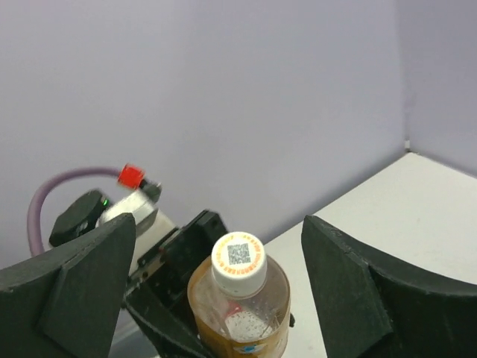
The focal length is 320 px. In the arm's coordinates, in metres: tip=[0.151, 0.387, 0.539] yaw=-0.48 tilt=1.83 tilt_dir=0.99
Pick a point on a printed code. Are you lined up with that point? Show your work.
Printed code: at (238, 250)
Where the gripper would land if it went straight down: (243, 269)
Gap right in the picture ≈ -0.001 m
Gap up in the picture ≈ 0.010 m
Picture right, in the arm's axes = (cos(yaw), sin(yaw)) = (cos(-0.48), sin(-0.48)) = (0.887, -0.462)
Picture up, in the arm's axes = (-sin(yaw), cos(yaw)) = (0.462, 0.887)
Move = gap right × picture right + gap up × picture up = -0.001 × (0.887, -0.462) + 0.010 × (0.462, 0.887) = (0.004, 0.009) m
New position = tip + move = (0.151, 0.387) + (0.004, 0.009) = (0.155, 0.396) m
Distance to move = √(0.004² + 0.009²) = 0.010 m
Lined up (within 0.02 m)? 0.010 < 0.02, so yes
